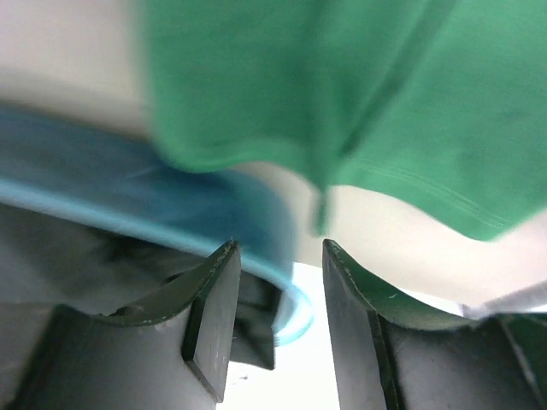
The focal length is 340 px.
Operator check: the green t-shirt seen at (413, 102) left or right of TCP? Right
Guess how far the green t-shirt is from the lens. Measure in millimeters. 146 millimeters
